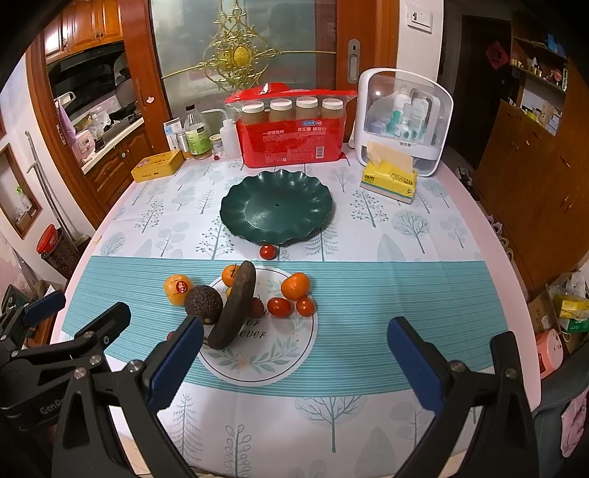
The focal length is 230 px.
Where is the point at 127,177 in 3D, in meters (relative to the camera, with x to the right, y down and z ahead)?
(-1.288, -0.580, 1.298)

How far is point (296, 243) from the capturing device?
42.7 centimetres

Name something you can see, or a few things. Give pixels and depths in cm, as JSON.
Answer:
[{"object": "empty dark green dish", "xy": [277, 210], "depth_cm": 48.0}, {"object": "avocado", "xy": [203, 300], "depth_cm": 29.6}, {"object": "white plate", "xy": [258, 364], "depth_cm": 29.2}, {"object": "dark overripe banana", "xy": [236, 305], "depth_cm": 29.4}]

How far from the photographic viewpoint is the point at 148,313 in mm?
340

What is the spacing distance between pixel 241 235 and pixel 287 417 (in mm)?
323

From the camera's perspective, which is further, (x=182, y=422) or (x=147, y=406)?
(x=182, y=422)

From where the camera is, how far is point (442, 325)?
1.010 ft

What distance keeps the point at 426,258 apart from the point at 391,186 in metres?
0.195

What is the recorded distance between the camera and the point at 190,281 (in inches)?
13.59

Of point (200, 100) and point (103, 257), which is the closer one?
point (103, 257)

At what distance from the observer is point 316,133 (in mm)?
528

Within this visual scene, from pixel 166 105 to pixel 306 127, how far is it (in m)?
0.549

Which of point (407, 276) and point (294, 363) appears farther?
point (407, 276)

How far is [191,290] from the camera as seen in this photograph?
30.9cm

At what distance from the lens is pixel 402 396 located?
248 millimetres

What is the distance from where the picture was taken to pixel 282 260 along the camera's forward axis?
0.405m

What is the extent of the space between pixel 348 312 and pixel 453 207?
43.4 cm

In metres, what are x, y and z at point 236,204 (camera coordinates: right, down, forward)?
(-0.133, -0.109, 0.487)
